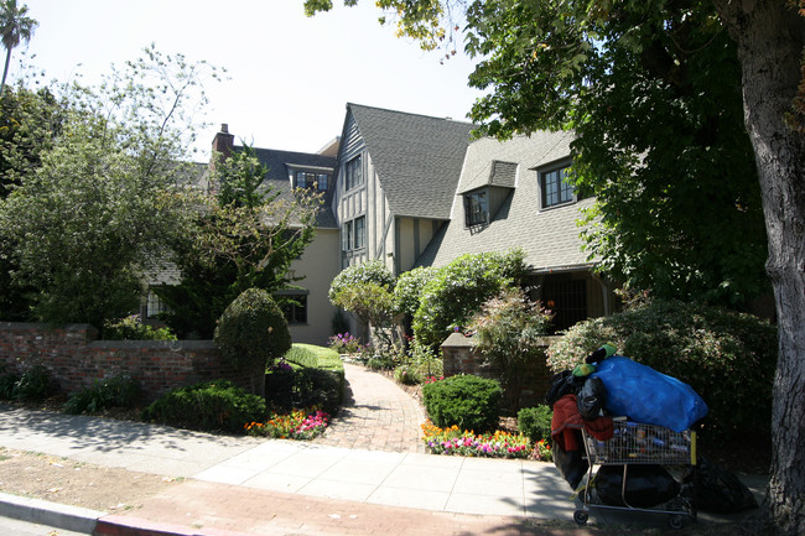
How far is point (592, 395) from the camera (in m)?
4.25
